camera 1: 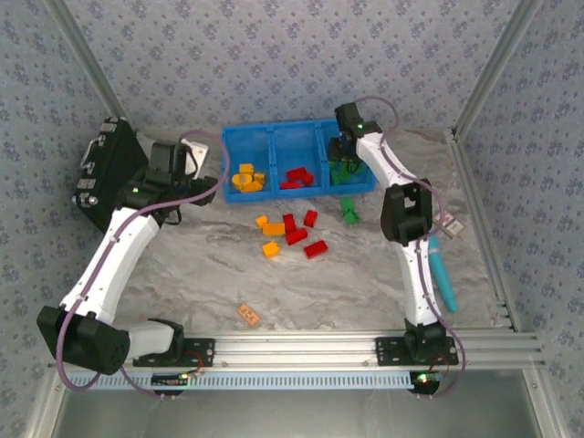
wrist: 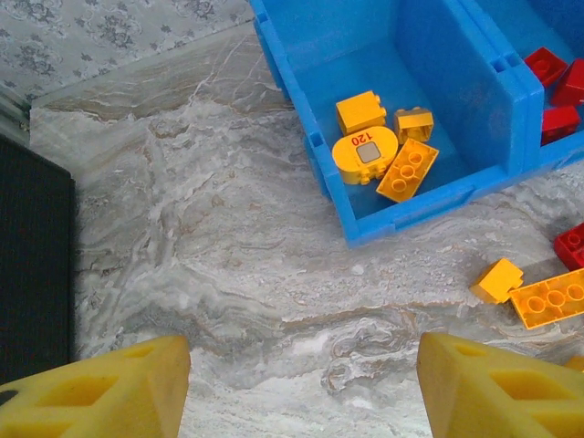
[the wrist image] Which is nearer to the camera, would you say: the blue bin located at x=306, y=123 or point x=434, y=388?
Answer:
Point x=434, y=388
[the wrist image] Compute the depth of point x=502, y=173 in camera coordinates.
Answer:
Approximately 28.8 centimetres
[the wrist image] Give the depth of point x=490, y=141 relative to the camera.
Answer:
Approximately 29.2 centimetres
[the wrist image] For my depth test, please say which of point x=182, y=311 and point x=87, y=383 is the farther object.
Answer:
Point x=182, y=311
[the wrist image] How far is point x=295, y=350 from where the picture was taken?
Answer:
Approximately 32.9 centimetres
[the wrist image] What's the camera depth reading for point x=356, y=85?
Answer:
Approximately 40.0 centimetres
